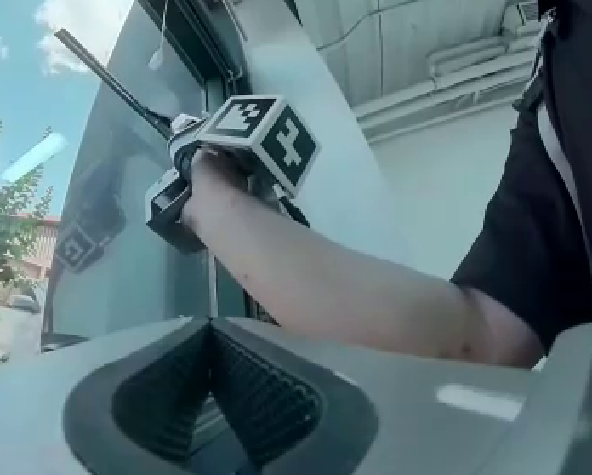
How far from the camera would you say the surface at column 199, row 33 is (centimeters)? 46.2
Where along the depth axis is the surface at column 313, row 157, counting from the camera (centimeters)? 22.9
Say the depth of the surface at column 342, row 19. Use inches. 56.9
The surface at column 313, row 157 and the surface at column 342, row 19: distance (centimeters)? 186.8
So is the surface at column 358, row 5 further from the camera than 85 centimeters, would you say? Yes
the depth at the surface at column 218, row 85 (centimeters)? 60.9
